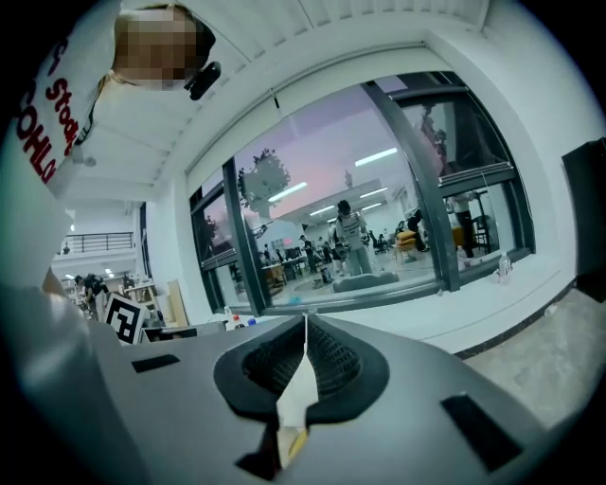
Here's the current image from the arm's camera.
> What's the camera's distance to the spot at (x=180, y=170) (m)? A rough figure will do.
1.8 metres
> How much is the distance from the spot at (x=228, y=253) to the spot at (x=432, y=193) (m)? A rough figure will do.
2.0 metres
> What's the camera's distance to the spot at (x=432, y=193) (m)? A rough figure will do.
0.8 metres
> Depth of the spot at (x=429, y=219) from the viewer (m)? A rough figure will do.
0.8 metres
